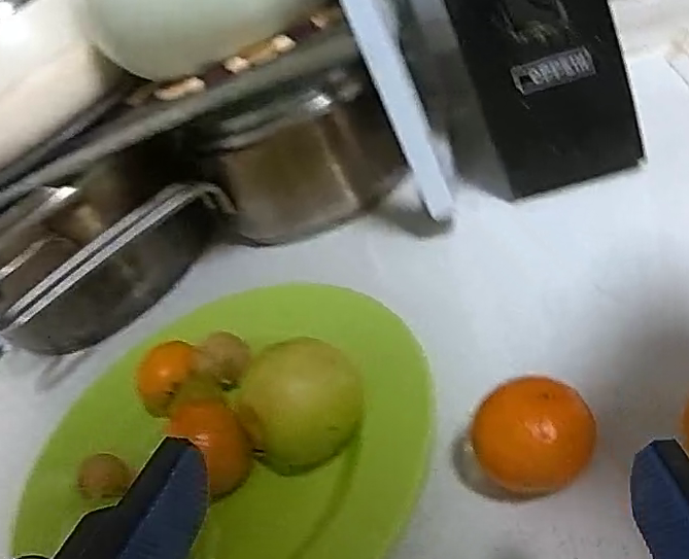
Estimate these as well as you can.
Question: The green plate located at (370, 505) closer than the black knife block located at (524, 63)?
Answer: Yes

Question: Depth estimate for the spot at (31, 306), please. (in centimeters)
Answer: 34.7 centimeters

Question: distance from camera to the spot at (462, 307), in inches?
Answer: 11.7 inches

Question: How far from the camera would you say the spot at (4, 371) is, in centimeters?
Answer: 45.6 centimeters

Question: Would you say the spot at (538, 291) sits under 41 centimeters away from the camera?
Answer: Yes

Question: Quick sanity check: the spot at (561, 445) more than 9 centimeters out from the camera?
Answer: Yes

